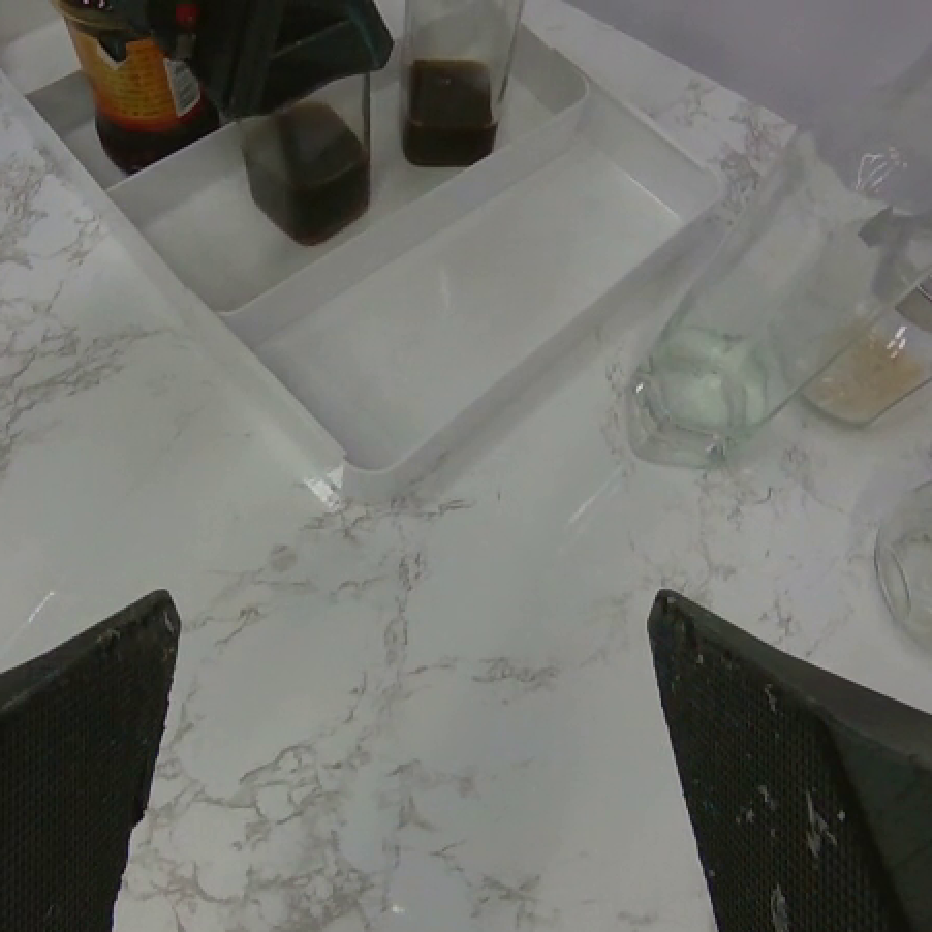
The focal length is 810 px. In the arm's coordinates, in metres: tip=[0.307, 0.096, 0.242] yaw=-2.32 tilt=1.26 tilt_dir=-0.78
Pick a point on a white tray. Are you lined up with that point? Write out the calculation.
White tray: pixel (408, 325)
Going straight down, the gripper lands at: (368, 740)
Gap right in the image ≈ 0.018 m
Gap up in the image ≈ 0.214 m
Image right, in the arm's axes = (cos(yaw), sin(yaw)) = (cos(-2.32), sin(-2.32)) = (-0.681, -0.732)
Image up, in the arm's axes = (-sin(yaw), cos(yaw)) = (0.732, -0.681)
Move = gap right × image right + gap up × image up = 0.018 × (-0.681, -0.732) + 0.214 × (0.732, -0.681) = (0.144, -0.159) m
New position = tip + move = (0.307, 0.096) + (0.144, -0.159) = (0.451, -0.063) m
Distance to move = √(0.144² + (-0.159)²) = 0.215 m
Lined up (within 0.02 m)? 0.215 ≥ 0.02, so no
